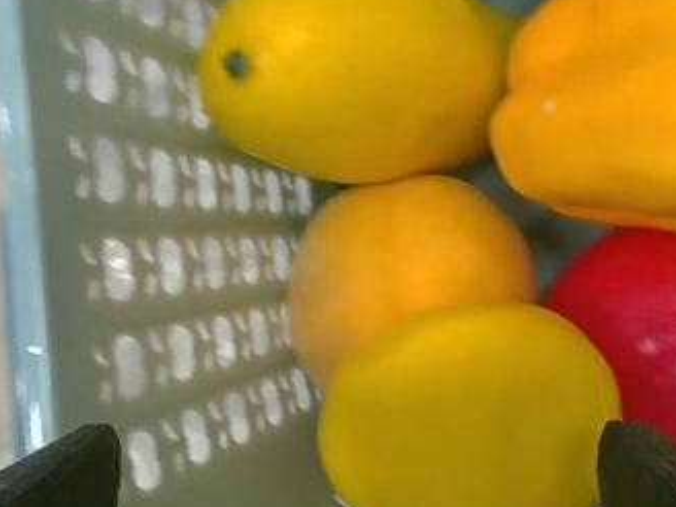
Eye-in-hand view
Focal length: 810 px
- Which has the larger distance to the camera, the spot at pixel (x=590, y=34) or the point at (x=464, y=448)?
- The spot at pixel (x=590, y=34)
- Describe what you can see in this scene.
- A close, slightly blurry view looks into a plastic basket with rows of small holes in its side. Inside are several rounded, fruit-like or vegetable-like items in yellow, orange and red. Dark gripper tips show at the lower corners of the picture.
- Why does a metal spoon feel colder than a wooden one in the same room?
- Metal conducts heat away from your hand faster than wood does.
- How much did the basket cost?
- The photo doesn't show what the basket cost, so I can't tell.
